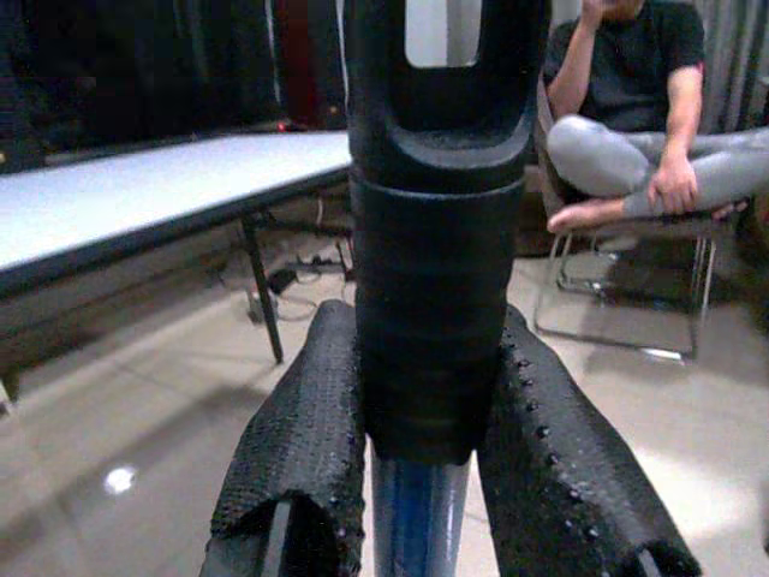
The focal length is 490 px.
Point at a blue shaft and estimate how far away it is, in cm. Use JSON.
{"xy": [417, 498], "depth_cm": 9.1}
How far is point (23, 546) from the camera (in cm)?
92.7
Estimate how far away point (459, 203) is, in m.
0.06
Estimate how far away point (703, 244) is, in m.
1.36
